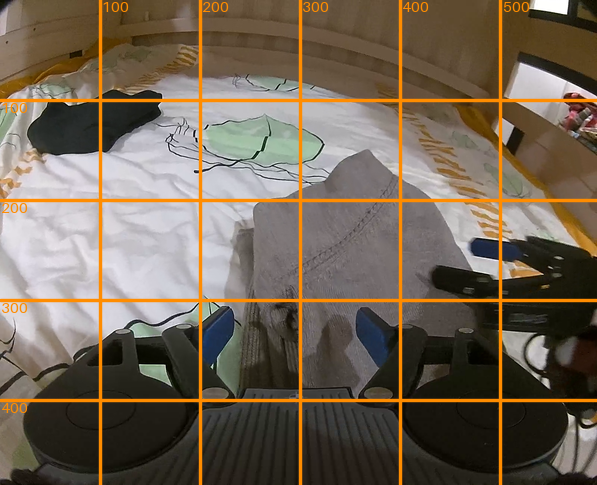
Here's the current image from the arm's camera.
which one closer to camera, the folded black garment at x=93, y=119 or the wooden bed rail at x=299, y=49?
the folded black garment

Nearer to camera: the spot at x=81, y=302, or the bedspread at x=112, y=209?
the spot at x=81, y=302

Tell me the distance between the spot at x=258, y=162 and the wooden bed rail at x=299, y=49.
93.5 centimeters

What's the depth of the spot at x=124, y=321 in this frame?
17.1 centimeters

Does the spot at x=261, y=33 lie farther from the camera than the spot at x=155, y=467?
yep

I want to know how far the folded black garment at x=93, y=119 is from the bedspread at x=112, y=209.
23.4 centimeters

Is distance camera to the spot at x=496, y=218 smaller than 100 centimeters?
yep

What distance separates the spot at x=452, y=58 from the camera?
92.4 centimeters

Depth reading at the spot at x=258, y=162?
39.7 centimeters

